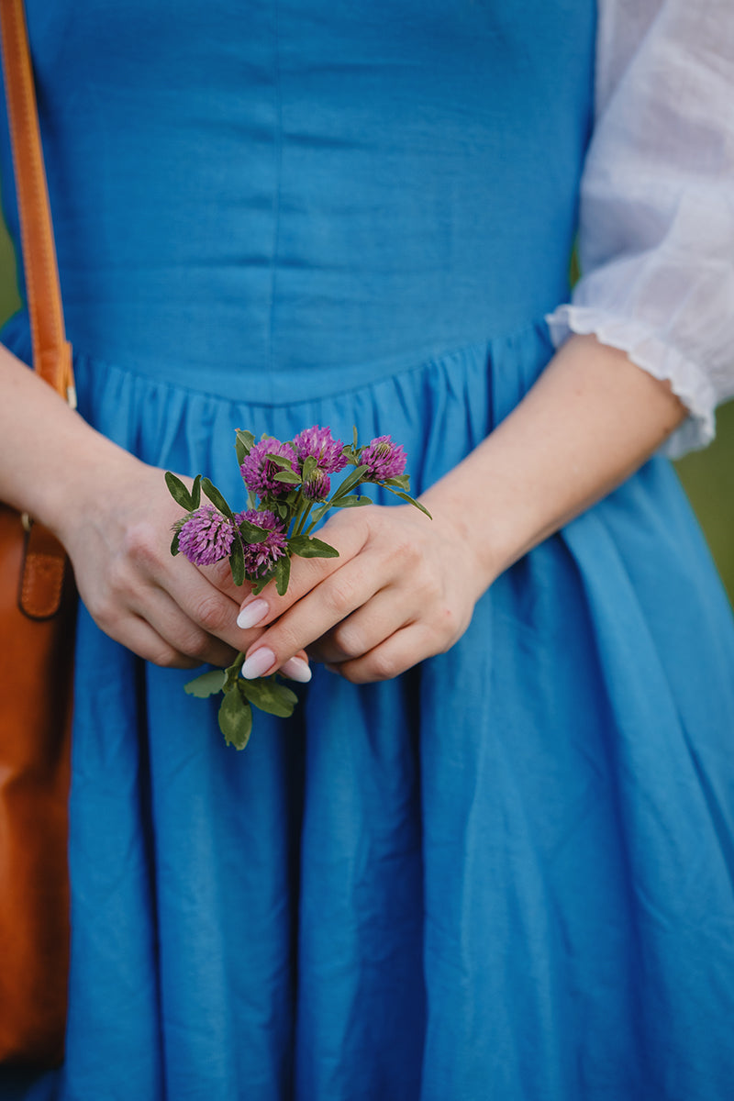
- Of the two, the ruffled cuff and the bouquet of clover flower, which is closest to the camera? Use a full sentence.
- In the comparison between the ruffled cuff and the bouquet of clover flower, the closer to the camera is the bouquet of clover flower.
- Give the depth of the spot at pixel <557, 774> relative to the camera. Use a full sentence.
- From where the picture was taken, the spot at pixel <557, 774> is about 62.0 centimeters away.
- What's the spatial distance between the bouquet of clover flower at <275, 535> and the ruffled cuff at <651, 363>? Use a full sentence.
- The distance from the bouquet of clover flower at <275, 535> to the ruffled cuff at <651, 363> is 28.8 centimeters.
- Estimate the distance between the camera and the spot at pixel <670, 682>. Use a full sentence.
- The camera's distance to the spot at pixel <670, 682> comes out to 64.3 centimeters.
- What's the camera depth reading for the spot at pixel <501, 85>? Use a full sentence.
- Looking through the camera, the spot at pixel <501, 85> is about 62.3 centimeters away.
- Give the depth of the spot at pixel <484, 169> relative to the camera. Use a full sentence.
- In camera coordinates, the spot at pixel <484, 169> has a depth of 63.7 centimeters.
